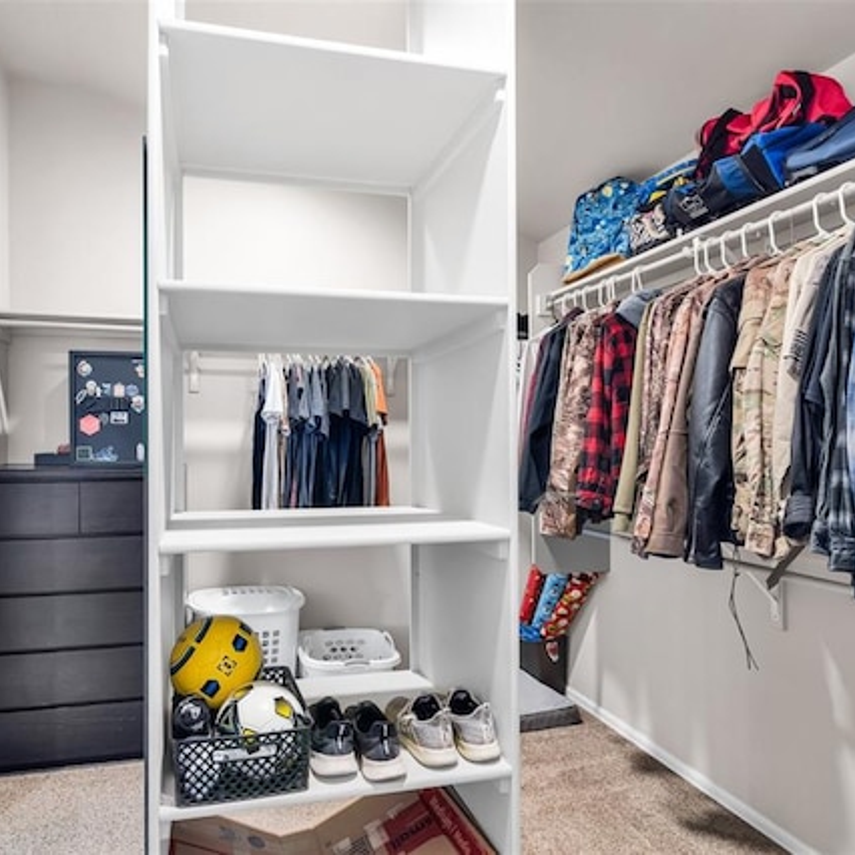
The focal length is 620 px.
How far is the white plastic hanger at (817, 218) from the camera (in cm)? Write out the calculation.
Opposite edges: (816, 195), (822, 237)
Real size across the line of sight ≈ 9.4 cm
Size in the image = √((822 - 816)² + (237 - 195)²) = 42 px
Depth = focal length · real size / size in the image = 620 · 9.4 / 42 = 138.8 cm
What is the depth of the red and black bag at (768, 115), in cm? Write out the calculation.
Opposite edges: (696, 166), (851, 102)
Real size across the line of sight ≈ 41.6 cm
Size in the image = √((851 - 696)² + (166 - 102)²) = 168 px
Depth = focal length · real size / size in the image = 620 · 41.6 / 168 = 153.5 cm
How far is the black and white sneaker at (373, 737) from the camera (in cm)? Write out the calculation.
Opposite edges: (368, 700), (385, 782)
Real size across the line of sight ≈ 15.0 cm
Size in the image = √((385 - 368)² + (782 - 700)²) = 84 px
Depth = focal length · real size / size in the image = 620 · 15.0 / 84 = 110.7 cm
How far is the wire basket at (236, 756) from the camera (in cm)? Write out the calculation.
Opposite edges: (171, 736), (310, 736)
Real size across the line of sight ≈ 22.7 cm
Size in the image = 310 - 171 = 139 px
Depth = focal length · real size / size in the image = 620 · 22.7 / 139 = 101.3 cm
